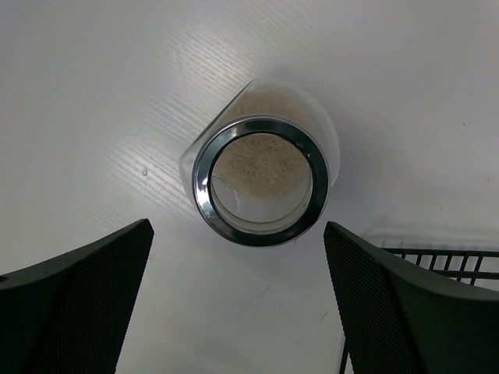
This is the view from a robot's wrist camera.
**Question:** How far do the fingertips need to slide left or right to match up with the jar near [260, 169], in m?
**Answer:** right by 0.015 m

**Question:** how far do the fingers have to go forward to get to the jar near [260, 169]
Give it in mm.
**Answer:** 82 mm

